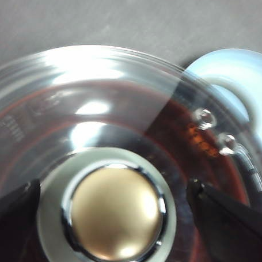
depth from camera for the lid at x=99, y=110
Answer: 0.216 meters
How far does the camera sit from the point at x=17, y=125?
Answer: 0.196 meters
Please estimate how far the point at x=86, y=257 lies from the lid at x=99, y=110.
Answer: 0.131 meters
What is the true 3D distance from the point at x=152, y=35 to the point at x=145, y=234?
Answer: 0.328 meters
